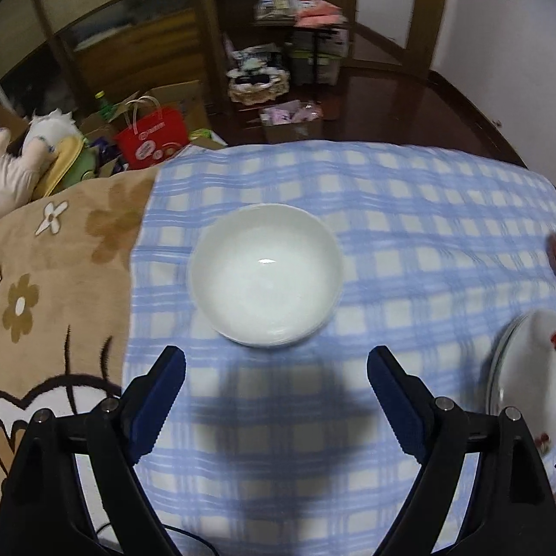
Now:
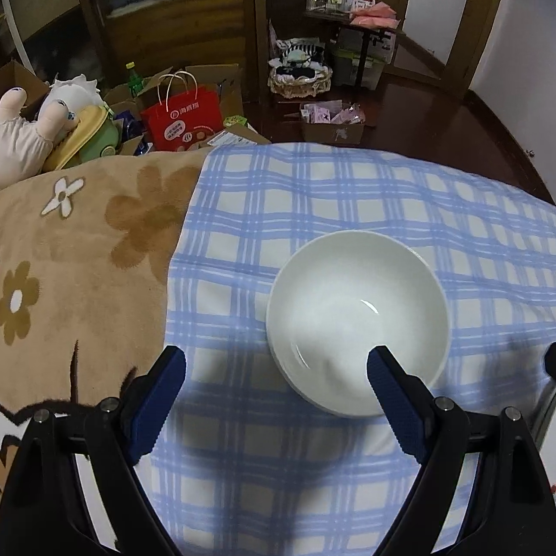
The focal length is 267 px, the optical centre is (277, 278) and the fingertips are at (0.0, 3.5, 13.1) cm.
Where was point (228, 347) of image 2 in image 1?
[174, 308]
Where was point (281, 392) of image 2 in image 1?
[215, 339]
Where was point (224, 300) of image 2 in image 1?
[170, 274]
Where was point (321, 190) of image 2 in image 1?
[248, 182]
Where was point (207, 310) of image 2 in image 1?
[159, 283]
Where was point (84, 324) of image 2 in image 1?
[73, 312]
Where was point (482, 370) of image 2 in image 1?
[409, 313]
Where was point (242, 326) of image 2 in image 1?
[182, 291]
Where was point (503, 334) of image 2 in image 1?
[429, 278]
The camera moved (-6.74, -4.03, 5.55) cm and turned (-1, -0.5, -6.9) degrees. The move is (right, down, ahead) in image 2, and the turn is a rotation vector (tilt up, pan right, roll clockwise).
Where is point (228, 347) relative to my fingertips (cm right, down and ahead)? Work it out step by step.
In image 1: (174, 308)
Lens distortion: small
With the camera's turn undone = (174, 308) rotated by (1, 0.5, 6.9) degrees = (174, 291)
Disparity in y = 291 - 347 = -56 px
Pixels from centre = 291 - 278 = 13 px
Depth = (focal length × move down - pixels from centre × move ahead) / disparity = (267 × (-4.03) - 13 × 5.55) / (-56) = (-1076.01 - 72.15) / (-56) = -1148.16 / (-56) = 20.5 cm
Right of the camera ≈ -3.9 cm
Down from the camera ≈ 5.5 cm
Offset = (right, down, depth) - fingertips = (-3.9, 5.5, 20.5) - (0.0, 3.5, 13.1) = (-3.9, 2.0, 7.4) cm
Between the fingers? no
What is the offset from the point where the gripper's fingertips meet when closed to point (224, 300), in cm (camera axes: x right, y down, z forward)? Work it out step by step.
In image 1: (170, 274)
Lens distortion: too large to triangulate
Estimated depth ≈ 21.8 cm
Right of the camera = (x - centre x) × depth / focal length = (224 - 277) × 21.8 / 267 = -4.3 cm
Down from the camera = (y - centre y) × depth / focal length = (300 - 278) × 21.8 / 267 = 1.8 cm
Offset = (right, down, depth) - fingertips = (-4.3, 1.8, 21.8) - (0.0, 3.5, 13.1) = (-4.3, -1.7, 8.7) cm
Between the fingers? no
